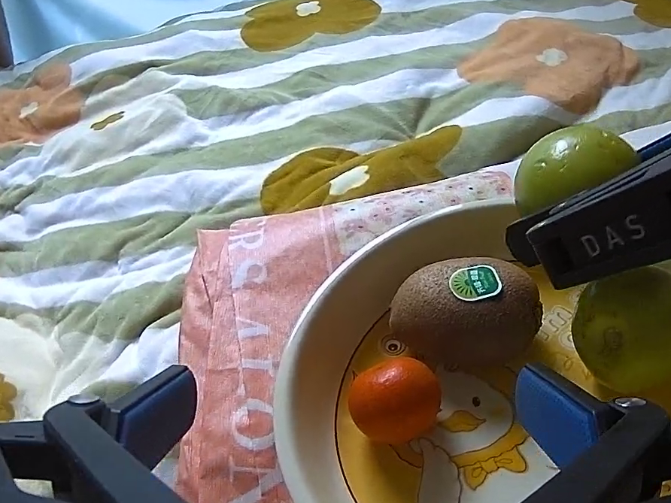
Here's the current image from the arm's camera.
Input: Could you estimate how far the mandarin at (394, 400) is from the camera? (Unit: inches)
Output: It's 7.9 in away.
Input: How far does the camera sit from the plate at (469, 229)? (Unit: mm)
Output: Looks like 267 mm.
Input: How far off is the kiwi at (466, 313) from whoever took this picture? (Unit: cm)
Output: I'd say 21.8 cm.
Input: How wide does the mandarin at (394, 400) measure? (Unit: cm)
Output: roughly 3.6 cm
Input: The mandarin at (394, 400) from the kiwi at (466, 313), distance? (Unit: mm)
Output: Close to 45 mm.
